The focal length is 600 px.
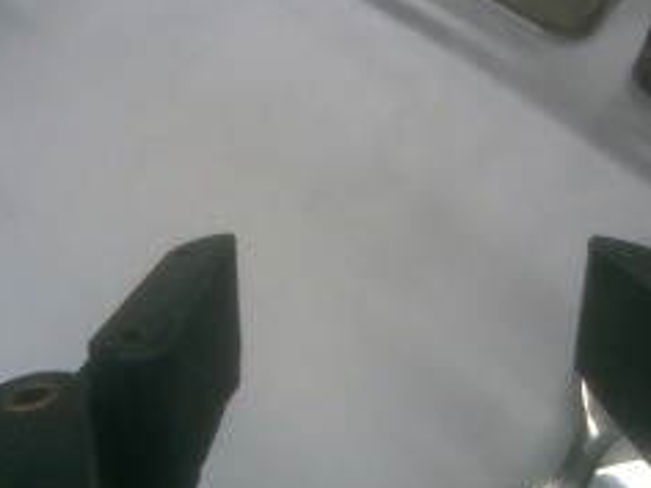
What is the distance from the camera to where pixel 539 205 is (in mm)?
185

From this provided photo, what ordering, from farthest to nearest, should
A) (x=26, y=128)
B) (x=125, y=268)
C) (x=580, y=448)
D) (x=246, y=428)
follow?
(x=26, y=128)
(x=125, y=268)
(x=246, y=428)
(x=580, y=448)

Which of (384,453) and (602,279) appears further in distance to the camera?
(384,453)

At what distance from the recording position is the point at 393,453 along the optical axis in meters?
0.171

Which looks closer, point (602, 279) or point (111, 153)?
point (602, 279)

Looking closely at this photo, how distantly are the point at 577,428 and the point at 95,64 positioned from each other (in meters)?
0.216

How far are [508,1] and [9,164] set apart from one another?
0.635 feet

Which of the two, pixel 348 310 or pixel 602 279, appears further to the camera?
pixel 348 310

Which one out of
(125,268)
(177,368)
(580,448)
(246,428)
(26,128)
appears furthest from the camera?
(26,128)

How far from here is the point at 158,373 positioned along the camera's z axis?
2.65 inches

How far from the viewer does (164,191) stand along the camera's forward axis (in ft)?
0.704

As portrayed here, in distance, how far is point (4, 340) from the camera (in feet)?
0.682

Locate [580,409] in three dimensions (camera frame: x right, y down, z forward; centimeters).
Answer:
(7.1, 4.6, 16.4)

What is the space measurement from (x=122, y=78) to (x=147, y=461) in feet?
0.644

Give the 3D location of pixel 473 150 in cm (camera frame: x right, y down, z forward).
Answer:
(4.9, -3.1, 19.5)

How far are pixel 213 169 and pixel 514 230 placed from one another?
105mm

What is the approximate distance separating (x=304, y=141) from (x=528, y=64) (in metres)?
0.081

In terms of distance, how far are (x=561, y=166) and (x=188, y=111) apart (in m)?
0.133

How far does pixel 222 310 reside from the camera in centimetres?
8.9

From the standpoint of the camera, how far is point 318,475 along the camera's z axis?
0.173m

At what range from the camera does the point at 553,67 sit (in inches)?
7.81

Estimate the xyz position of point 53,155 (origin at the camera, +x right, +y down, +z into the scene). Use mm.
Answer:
(-102, -33, 230)

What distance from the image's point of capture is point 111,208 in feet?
0.712
